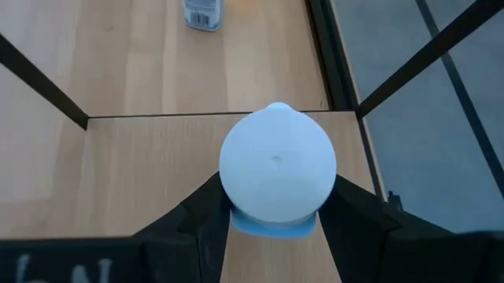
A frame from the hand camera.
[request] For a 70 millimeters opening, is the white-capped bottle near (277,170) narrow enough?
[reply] yes
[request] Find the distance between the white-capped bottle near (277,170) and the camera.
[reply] 82 millimeters
